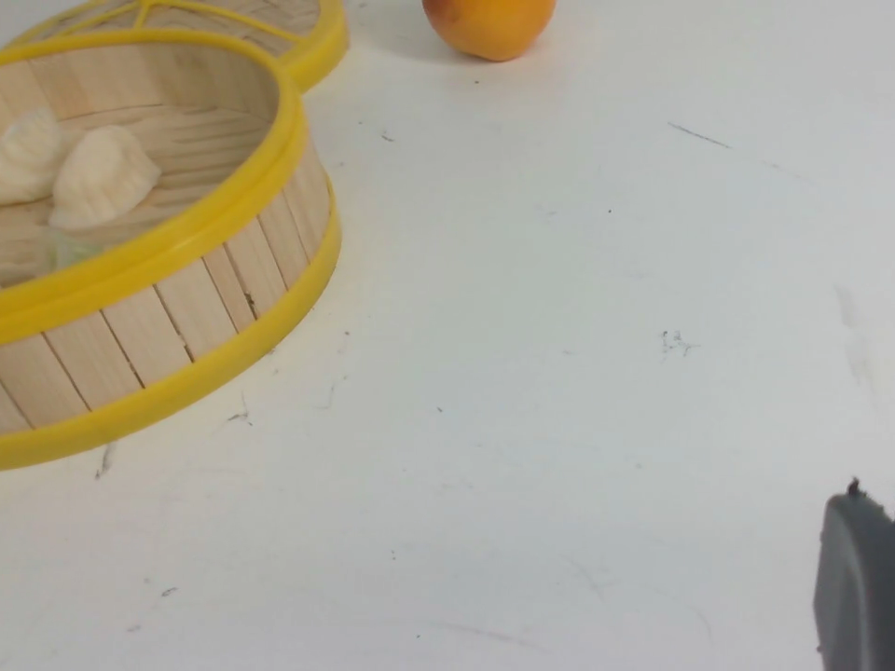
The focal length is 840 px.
> Which is closer to the camera if you compare the steamer at pixel (122,327) and the dumpling at pixel (102,174)?
(a) the dumpling (b) the steamer
b
> How long is the dumpling at pixel (102,174), measured along its longest visible side?
(a) 3 centimetres (b) 5 centimetres (c) 8 centimetres
b
